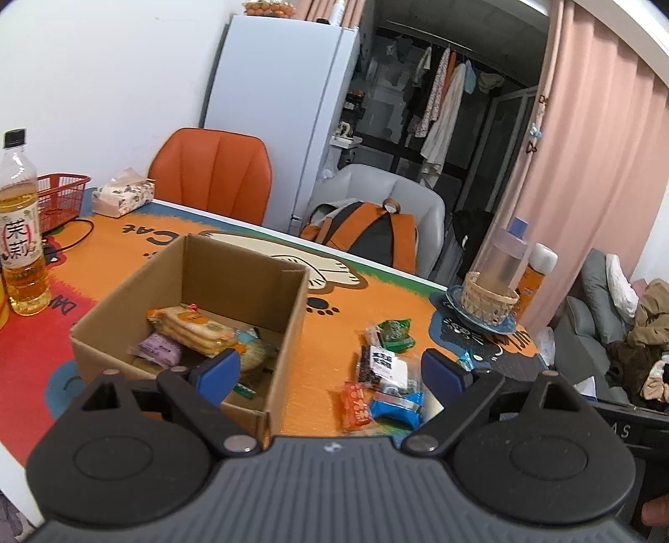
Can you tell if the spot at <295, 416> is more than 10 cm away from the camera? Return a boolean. True
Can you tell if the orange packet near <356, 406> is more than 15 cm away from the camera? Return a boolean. True
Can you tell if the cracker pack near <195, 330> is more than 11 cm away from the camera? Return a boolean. True
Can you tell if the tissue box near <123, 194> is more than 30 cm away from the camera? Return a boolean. True
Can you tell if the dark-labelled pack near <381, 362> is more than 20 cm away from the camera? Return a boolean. True
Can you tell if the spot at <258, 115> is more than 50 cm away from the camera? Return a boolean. True
